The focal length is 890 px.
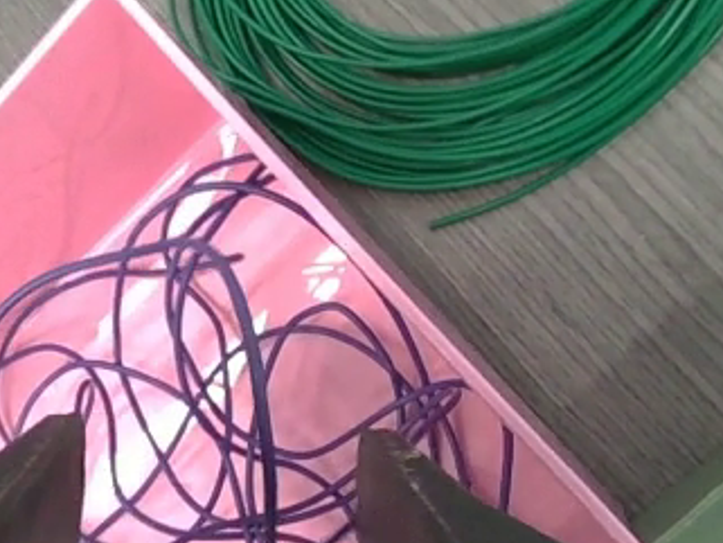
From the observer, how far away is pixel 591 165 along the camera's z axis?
22.2 centimetres

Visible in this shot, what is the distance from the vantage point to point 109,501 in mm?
232

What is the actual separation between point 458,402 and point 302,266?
0.052 m

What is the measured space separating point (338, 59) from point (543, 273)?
75mm

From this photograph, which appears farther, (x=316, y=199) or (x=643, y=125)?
(x=643, y=125)

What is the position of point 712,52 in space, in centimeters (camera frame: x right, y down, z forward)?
(7.9, -5.0, 22.0)

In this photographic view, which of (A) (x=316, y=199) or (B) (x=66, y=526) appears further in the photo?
(A) (x=316, y=199)

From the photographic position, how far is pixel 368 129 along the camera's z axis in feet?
0.750

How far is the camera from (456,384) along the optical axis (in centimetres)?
21.2

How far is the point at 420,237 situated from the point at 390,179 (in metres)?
0.016

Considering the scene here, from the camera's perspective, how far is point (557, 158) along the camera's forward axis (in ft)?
0.715

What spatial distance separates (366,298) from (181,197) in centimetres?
5.9

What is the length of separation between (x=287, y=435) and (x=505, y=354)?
58mm

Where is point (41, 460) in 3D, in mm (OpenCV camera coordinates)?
(-43, 26, 113)

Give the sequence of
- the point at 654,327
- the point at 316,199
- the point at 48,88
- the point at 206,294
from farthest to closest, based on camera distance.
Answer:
the point at 206,294
the point at 654,327
the point at 48,88
the point at 316,199

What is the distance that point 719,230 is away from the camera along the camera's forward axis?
212 mm

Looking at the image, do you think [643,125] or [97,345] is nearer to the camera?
[643,125]

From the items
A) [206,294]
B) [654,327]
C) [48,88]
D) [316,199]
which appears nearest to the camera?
[316,199]

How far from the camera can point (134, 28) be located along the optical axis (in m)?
0.190

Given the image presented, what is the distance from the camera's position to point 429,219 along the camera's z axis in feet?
0.750

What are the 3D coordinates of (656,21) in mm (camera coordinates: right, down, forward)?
(66, -57, 218)

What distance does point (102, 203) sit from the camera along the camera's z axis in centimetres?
23.5

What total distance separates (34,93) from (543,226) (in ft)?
0.400
